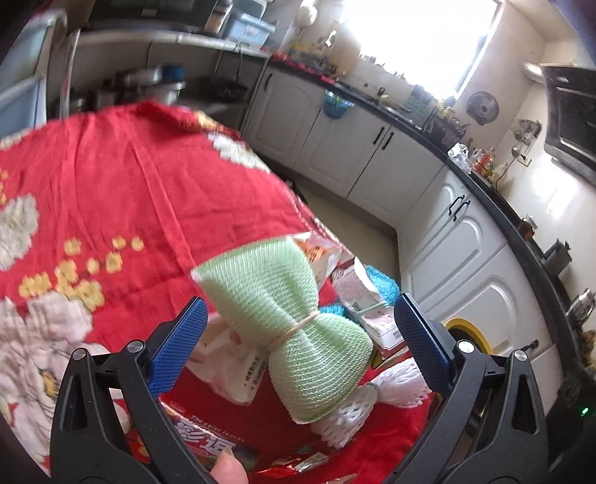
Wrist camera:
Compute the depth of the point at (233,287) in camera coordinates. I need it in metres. 0.137m.
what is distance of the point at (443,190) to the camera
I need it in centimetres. 108.9cm.
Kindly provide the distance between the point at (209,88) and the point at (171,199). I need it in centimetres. 117.1cm.
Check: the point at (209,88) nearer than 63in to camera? Yep.
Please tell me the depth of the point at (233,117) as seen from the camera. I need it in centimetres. 135.6cm.
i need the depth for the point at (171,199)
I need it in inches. 9.6in.
